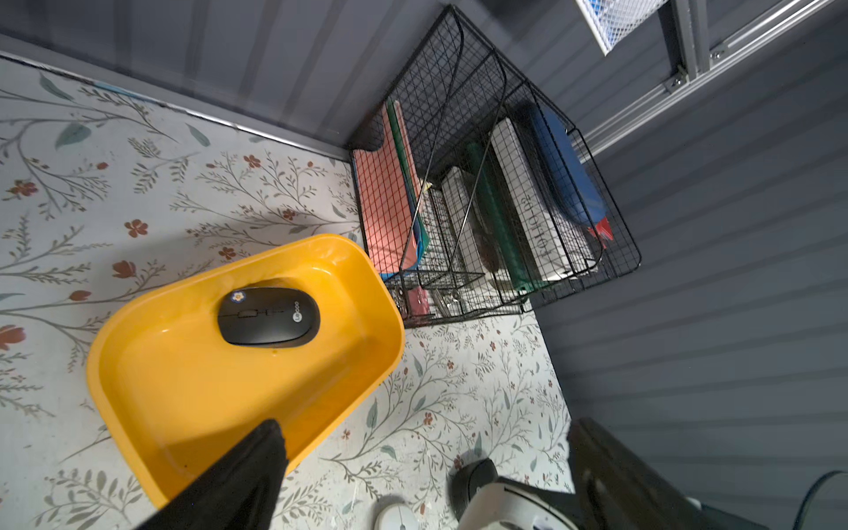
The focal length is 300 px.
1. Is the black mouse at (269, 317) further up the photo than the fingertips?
Yes.
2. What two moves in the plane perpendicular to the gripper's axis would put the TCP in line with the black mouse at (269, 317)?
The gripper should go 15.3 centimeters left and 8.9 centimeters down.
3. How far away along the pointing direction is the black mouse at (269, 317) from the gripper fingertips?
18.0 centimeters from the fingertips.
